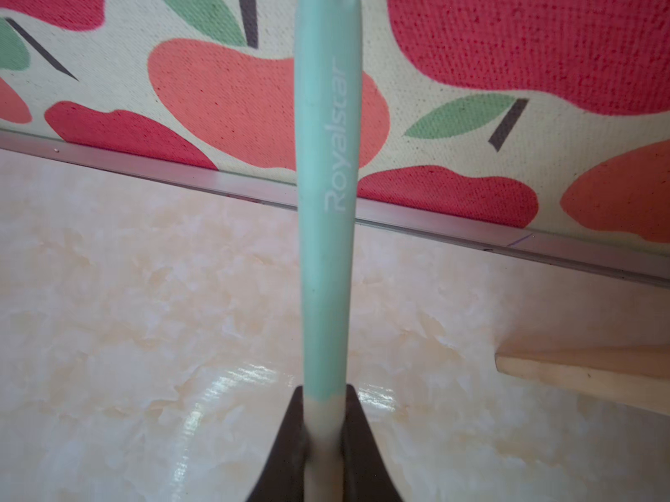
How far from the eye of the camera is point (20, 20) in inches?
6.78

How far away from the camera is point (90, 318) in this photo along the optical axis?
0.24 meters

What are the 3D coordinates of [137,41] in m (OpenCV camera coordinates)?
(-0.131, -0.129, 0.174)

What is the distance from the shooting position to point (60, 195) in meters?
0.27

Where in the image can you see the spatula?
[328,218]

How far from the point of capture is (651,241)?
11.43 inches

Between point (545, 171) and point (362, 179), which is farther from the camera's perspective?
point (362, 179)

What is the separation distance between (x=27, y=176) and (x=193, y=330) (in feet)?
0.77

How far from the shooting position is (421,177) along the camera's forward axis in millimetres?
260

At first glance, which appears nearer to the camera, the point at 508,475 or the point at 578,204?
the point at 508,475

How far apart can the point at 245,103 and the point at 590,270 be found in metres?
0.34

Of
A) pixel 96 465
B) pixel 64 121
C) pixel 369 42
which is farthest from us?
pixel 64 121

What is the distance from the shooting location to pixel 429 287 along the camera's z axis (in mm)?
263

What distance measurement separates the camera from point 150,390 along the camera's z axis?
0.23 metres

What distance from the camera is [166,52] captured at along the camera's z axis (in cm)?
17.8

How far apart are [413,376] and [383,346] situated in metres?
0.03

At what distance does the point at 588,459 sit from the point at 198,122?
0.41 meters

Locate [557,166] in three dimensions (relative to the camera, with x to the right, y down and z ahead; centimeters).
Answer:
(16.7, -6.0, 22.0)
